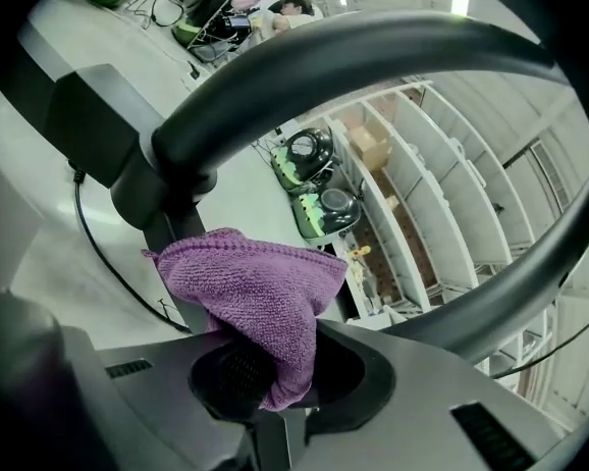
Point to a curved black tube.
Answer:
[311,61]

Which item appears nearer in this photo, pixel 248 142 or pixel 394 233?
pixel 248 142

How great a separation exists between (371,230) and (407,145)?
897 millimetres

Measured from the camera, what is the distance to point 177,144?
0.07 m

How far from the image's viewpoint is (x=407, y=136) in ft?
4.48

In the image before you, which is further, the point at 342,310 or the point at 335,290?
the point at 342,310

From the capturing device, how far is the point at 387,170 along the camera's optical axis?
148.9 cm

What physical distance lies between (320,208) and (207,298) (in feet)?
2.70

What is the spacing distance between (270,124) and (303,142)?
901 mm

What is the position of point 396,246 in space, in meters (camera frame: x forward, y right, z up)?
(1.032, 0.773, -0.077)

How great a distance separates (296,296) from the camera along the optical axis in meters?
0.07

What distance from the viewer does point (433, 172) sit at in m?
1.23

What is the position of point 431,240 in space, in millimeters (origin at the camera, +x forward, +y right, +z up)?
(1150, 1278, -32)

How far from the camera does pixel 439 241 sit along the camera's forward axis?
1010 millimetres

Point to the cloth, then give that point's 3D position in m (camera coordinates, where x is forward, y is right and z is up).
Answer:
(253, 284), at (0.068, -0.019, -0.023)

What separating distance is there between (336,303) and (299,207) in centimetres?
72.4

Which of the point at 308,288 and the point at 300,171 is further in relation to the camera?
the point at 300,171

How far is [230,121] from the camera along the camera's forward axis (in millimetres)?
68

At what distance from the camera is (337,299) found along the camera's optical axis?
1.11m
